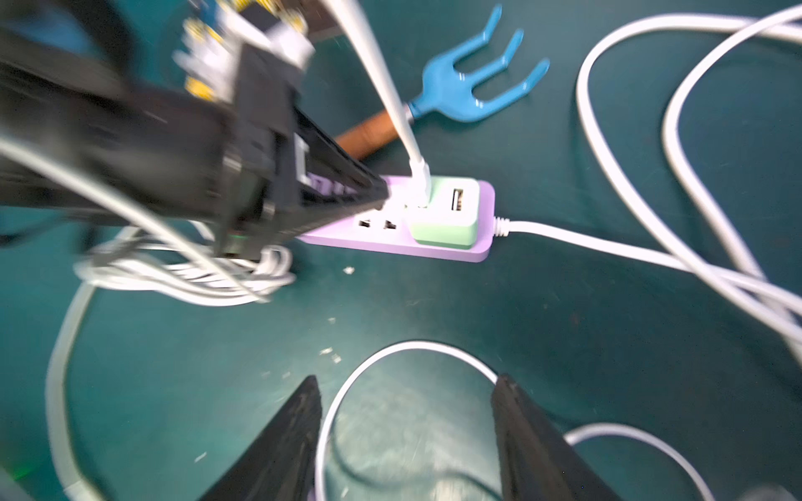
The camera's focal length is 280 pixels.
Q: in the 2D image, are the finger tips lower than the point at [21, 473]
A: no
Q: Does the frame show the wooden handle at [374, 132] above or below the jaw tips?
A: above
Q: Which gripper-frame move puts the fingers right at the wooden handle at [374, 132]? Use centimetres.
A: 2.5 centimeters left, then 5.3 centimeters up, then 18.8 centimeters forward
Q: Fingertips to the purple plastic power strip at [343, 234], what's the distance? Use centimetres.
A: approximately 13.2 centimeters
